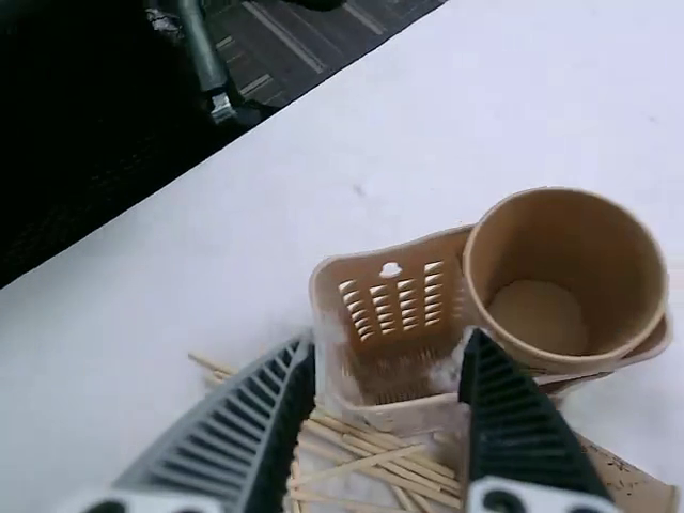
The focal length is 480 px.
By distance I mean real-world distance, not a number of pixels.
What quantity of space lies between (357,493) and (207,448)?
255mm

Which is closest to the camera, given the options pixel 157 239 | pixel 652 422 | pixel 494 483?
pixel 494 483

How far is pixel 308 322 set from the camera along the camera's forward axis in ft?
1.172

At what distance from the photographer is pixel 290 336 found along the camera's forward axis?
0.355 m

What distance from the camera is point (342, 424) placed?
0.328 m

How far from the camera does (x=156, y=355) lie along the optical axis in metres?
0.363

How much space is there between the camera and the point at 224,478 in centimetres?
8.6

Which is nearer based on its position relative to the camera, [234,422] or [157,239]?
[234,422]

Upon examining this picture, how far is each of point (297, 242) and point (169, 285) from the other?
4.16 inches

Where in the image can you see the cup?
[566, 278]

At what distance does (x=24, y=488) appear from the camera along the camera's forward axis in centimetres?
34.3

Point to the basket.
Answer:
[397, 298]

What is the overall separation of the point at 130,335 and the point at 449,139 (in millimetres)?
293

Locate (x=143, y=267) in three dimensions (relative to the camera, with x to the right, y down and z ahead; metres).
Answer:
(-0.149, 0.014, 0.389)

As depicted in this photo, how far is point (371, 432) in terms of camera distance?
324mm

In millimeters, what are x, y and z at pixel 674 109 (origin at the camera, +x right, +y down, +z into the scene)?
(268, -109, 377)

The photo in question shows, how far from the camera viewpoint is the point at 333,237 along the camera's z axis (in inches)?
14.86

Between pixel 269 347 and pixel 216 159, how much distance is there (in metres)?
0.166

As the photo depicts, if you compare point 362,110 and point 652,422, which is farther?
point 362,110
